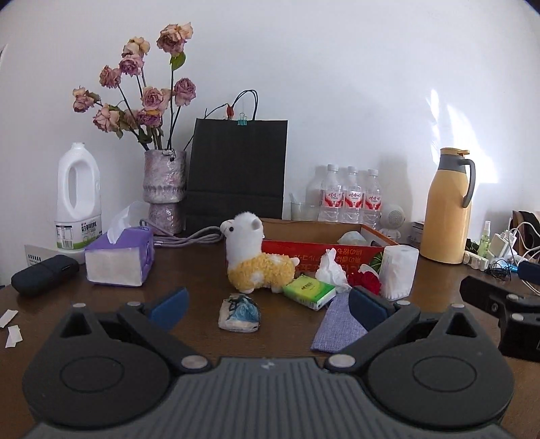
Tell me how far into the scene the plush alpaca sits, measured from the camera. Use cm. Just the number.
36.4
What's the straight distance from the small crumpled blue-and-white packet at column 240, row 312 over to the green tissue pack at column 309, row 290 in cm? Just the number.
11.1
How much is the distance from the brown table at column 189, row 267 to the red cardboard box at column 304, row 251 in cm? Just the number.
22.1
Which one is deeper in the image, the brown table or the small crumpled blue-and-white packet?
brown table
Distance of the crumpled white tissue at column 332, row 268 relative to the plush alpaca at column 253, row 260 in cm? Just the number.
12.4
